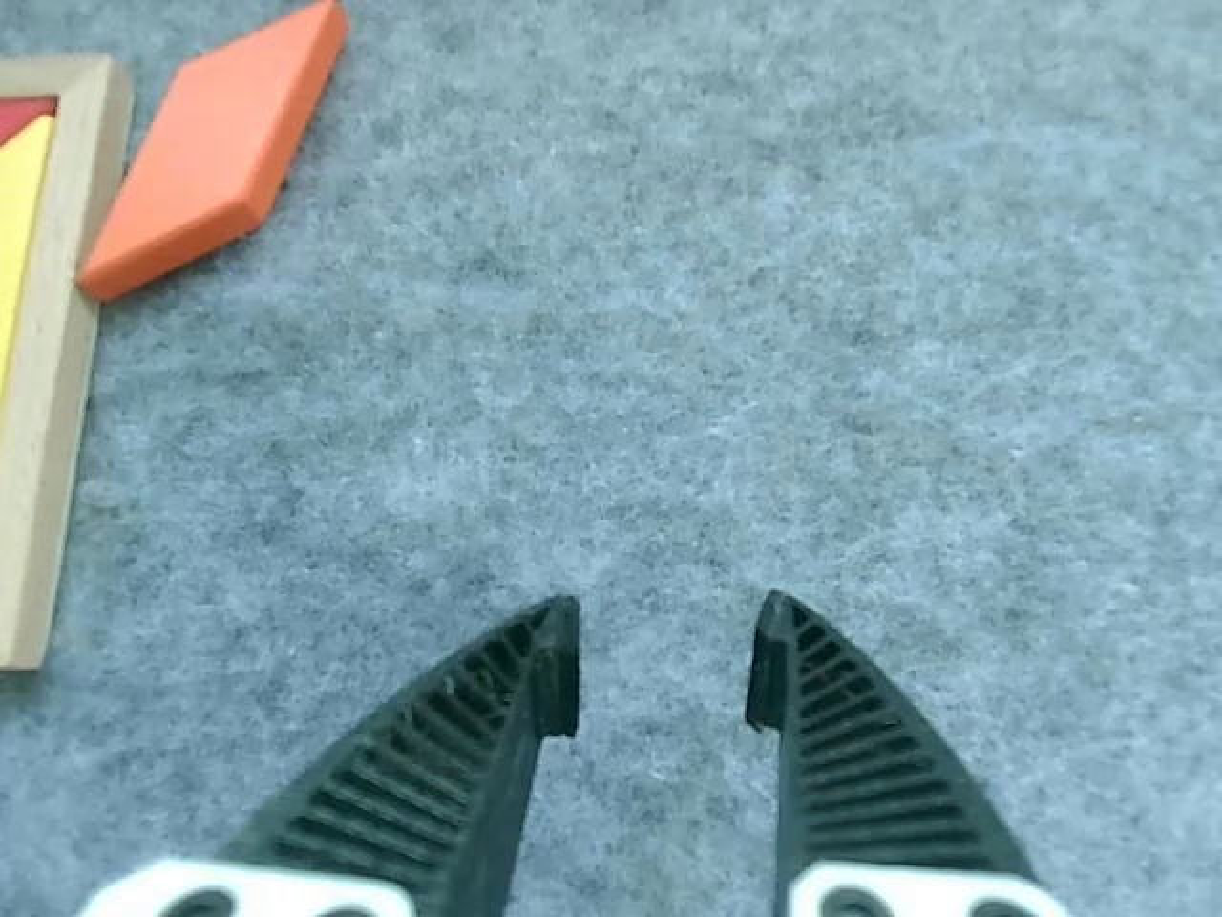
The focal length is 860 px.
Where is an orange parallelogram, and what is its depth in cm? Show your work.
Pixel: (214, 142)
Endpoints: (153, 121), (282, 183)
Size in the image = √((282 - 153)² + (183 - 121)²) = 143 px
Physical size ≈ 2.8 cm
Distance from the camera = focal length · physical size / size in the image = 860 · 2.8 / 143 = 16.8 cm
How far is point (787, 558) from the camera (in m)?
0.148
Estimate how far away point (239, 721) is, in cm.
14.5
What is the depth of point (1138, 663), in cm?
14.0
